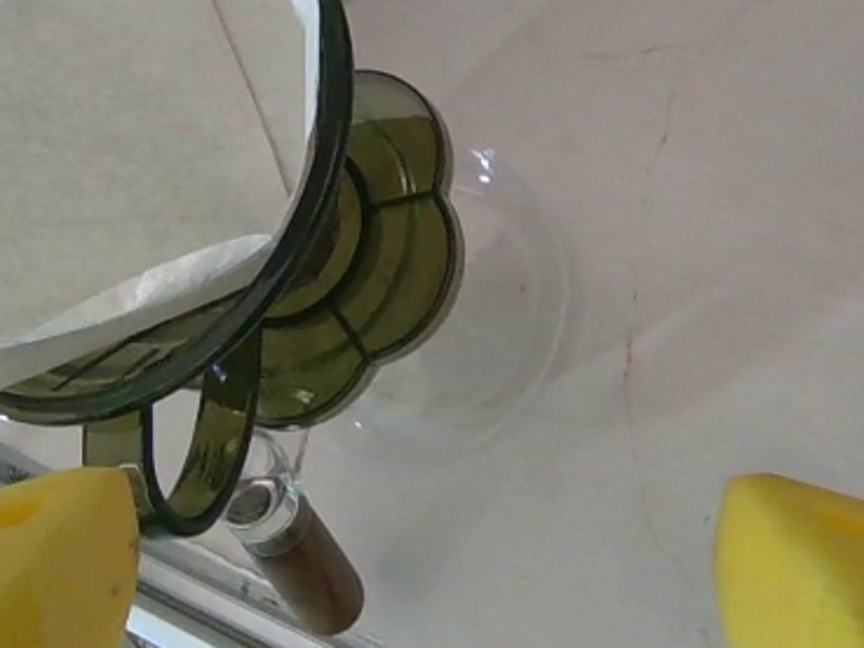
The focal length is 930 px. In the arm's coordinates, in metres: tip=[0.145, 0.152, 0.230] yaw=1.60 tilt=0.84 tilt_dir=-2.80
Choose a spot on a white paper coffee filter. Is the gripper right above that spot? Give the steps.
White paper coffee filter: pixel (81, 153)
Spot straight below the gripper: (647, 499)
Error right in the picture ~ -0.098 m
Error up in the picture ~ 0.072 m
Picture right, in the arm's axes = (cos(yaw), sin(yaw)) = (cos(1.60), sin(1.60)) = (-0.029, 1.000)
Picture up, in the arm's axes = (-sin(yaw), cos(yaw)) = (-1.000, -0.029)
Move = error right * picture right + error up * picture up = -0.098 * (-0.029, 1.000) + 0.072 * (-1.000, -0.029) = (-0.069, -0.100) m
Target = tip + move = (0.145, 0.152) + (-0.069, -0.100) = (0.076, 0.052) m
Distance to move = sqrt((-0.069)**2 + (-0.100)**2) = 0.121 m
Lined up (within 0.02 m)? 0.121 >= 0.02, so no
